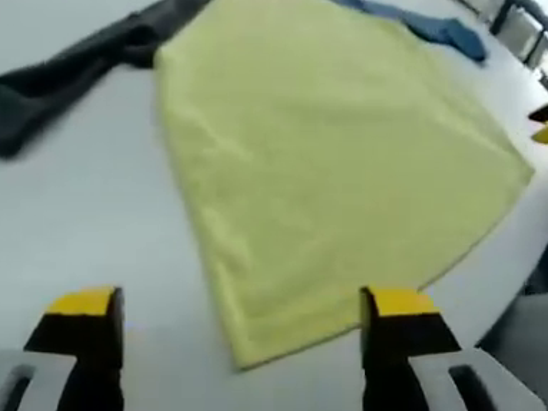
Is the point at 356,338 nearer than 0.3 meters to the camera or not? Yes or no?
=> Yes
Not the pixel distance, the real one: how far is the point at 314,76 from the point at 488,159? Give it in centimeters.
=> Roughly 20.3 centimeters.
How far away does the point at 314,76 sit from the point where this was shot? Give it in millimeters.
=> 259 millimeters, roughly.
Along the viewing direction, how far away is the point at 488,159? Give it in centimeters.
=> Close to 25.6 centimeters.
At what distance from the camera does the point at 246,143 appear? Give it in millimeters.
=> Somewhere near 208 millimeters.
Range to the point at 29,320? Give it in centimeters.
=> 12.4 centimeters from the camera.
